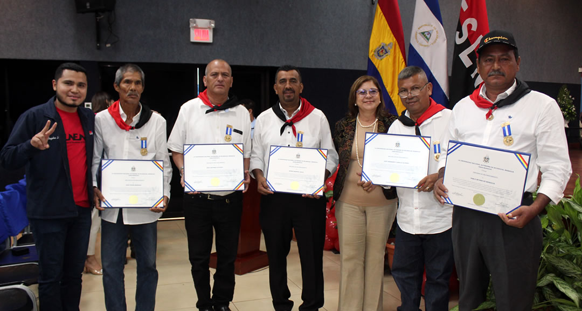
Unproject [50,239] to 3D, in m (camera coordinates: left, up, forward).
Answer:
(1.34, -0.47, 2.37)

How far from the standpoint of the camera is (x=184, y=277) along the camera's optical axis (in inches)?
157

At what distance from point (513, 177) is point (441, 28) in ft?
9.36

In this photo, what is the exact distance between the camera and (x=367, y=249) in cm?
274

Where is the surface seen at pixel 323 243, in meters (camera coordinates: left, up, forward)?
(-0.23, -0.61, 2.96)

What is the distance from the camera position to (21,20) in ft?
17.5

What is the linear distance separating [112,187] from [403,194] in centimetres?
173

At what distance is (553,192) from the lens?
182 centimetres

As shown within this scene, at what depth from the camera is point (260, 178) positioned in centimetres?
289

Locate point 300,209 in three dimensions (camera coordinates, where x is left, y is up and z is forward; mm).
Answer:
(-66, -358, 2838)

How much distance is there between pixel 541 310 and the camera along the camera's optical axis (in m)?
2.39

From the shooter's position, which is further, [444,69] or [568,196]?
[444,69]

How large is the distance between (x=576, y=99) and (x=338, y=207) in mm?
8542

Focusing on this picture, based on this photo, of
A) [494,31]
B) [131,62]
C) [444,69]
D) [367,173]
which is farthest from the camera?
[131,62]

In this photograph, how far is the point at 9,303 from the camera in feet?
8.27

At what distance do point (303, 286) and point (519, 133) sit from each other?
1730 mm

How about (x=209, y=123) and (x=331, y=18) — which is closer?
(x=209, y=123)

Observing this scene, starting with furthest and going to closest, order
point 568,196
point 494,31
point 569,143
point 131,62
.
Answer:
point 569,143 → point 131,62 → point 568,196 → point 494,31

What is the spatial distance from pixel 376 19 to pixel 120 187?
132 inches

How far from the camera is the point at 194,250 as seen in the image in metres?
2.91

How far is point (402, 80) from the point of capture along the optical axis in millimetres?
2492

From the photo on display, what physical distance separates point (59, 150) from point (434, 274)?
2245 mm
